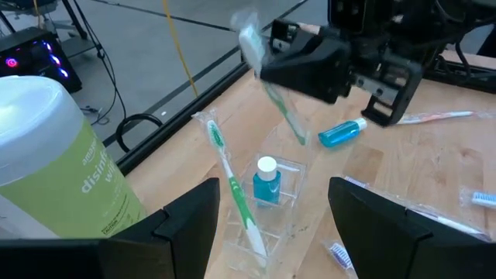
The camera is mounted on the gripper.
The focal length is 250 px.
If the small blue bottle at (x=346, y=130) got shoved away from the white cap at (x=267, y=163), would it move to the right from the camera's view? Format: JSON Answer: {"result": "yes"}
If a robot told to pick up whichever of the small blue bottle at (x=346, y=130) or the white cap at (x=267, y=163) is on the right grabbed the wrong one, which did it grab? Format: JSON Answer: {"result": "the white cap"}
